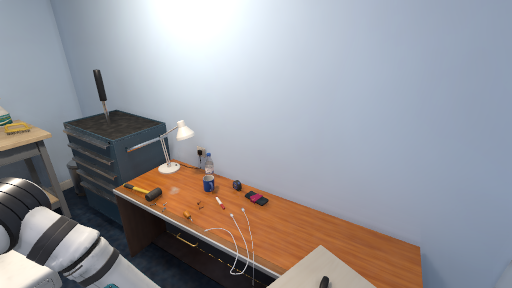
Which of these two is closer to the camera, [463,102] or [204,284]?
[463,102]

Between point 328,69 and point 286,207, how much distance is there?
0.88m

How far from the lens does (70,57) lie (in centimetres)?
241.4

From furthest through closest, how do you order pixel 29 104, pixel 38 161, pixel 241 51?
pixel 38 161, pixel 29 104, pixel 241 51

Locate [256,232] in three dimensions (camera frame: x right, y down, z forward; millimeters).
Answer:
(3, 499, 1347)

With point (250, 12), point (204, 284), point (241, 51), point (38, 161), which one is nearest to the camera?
point (250, 12)

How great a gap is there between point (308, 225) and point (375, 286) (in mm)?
435

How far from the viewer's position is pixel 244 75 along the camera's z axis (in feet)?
4.87

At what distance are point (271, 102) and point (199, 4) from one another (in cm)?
74.8

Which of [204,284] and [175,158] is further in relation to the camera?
[175,158]

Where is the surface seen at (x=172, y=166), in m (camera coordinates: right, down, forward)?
(-0.679, 0.183, 1.943)

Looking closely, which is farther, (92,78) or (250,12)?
(92,78)

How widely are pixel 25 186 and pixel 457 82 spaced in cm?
139.7

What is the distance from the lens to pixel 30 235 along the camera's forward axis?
0.38m

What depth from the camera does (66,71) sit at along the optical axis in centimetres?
248.9

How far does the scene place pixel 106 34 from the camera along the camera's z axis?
2.01 m

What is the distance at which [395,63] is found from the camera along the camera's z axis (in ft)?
3.52

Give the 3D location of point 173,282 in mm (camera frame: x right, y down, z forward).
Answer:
(-604, 1014, 1749)

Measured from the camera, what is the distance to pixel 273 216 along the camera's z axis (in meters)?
1.47

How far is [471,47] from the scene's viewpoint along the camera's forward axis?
93.3cm

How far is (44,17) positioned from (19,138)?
1.22 m

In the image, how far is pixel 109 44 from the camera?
2034mm

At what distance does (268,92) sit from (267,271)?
3.169 ft
